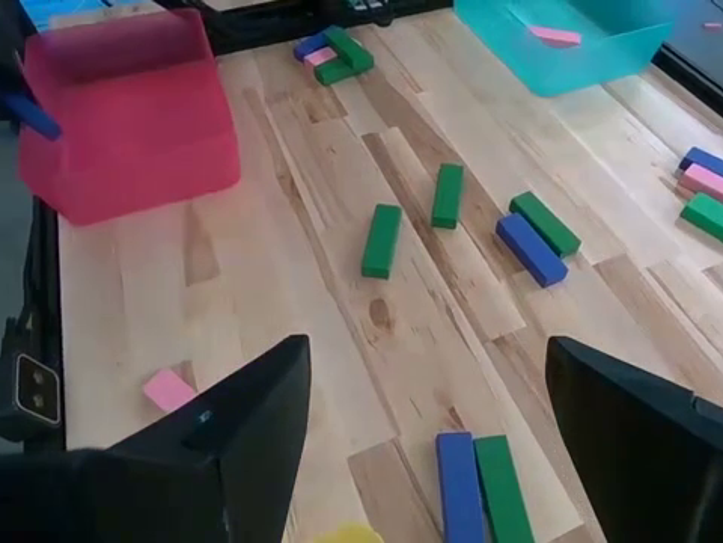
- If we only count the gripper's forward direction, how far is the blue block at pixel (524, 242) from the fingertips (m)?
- Looking down the gripper's axis, the fingertips are behind the blue block at pixel (524, 242) by 0.329 m.
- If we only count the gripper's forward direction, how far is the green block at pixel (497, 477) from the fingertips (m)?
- Looking down the gripper's axis, the fingertips are behind the green block at pixel (497, 477) by 0.163 m.
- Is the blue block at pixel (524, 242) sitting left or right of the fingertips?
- In the photo, the blue block at pixel (524, 242) is found to the right of the gripper.
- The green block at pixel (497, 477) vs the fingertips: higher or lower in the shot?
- In the shot, the green block at pixel (497, 477) appears lower than the fingertips.
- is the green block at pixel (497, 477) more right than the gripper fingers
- Yes.
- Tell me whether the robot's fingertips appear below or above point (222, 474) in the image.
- The robot's fingertips appear above point (222, 474) in the image.
